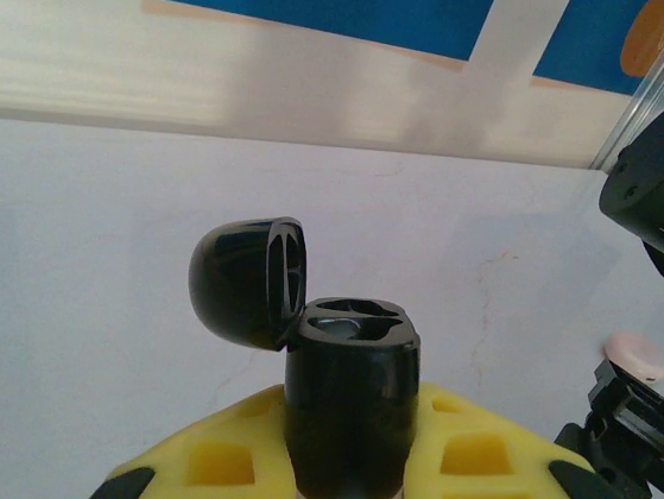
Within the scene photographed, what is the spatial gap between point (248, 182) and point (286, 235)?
400mm

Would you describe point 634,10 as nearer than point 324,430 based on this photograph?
No

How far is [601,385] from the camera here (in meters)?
0.209

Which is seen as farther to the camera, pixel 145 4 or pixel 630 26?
pixel 630 26

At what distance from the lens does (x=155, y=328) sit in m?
0.303

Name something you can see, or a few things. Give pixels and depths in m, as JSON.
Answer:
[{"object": "black charging case", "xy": [353, 396], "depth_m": 0.064}]

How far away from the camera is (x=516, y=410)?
0.327m

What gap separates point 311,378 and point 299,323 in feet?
0.041

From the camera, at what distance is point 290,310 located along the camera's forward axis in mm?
79

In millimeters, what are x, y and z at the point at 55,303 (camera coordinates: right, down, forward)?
(-175, 34, 298)

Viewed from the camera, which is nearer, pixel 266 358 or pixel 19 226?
pixel 266 358

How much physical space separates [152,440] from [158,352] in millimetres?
57

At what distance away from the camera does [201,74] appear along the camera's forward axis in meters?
0.510

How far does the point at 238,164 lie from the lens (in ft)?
1.623

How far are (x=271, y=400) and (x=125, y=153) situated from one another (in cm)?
43.3

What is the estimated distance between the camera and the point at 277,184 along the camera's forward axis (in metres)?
0.485

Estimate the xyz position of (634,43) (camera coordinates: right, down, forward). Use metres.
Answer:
(0.479, -0.326, 0.712)

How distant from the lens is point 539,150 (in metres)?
0.786
